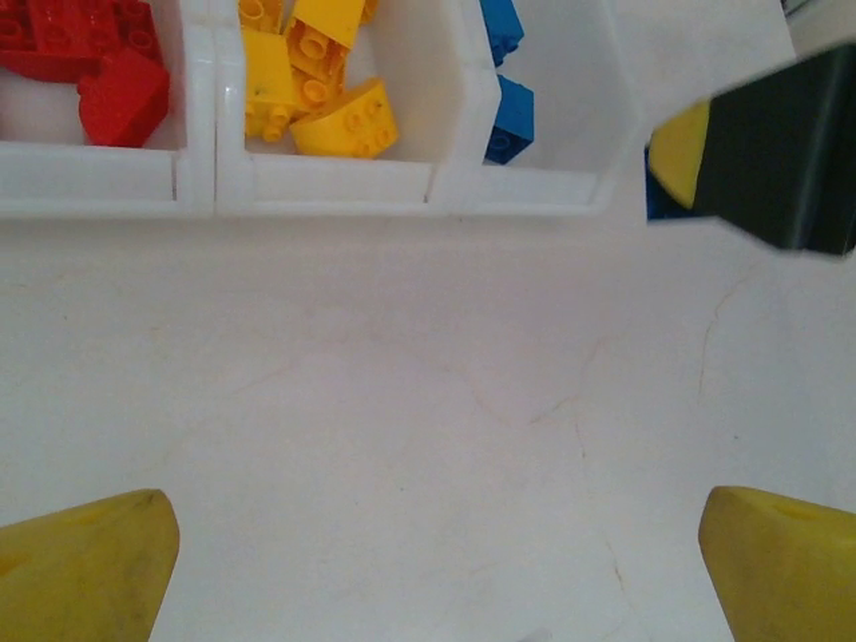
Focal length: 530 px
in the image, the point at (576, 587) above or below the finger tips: below
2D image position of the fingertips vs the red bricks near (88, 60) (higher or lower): lower
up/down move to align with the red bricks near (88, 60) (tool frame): up 7.6cm
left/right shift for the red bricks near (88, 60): left 15.2cm
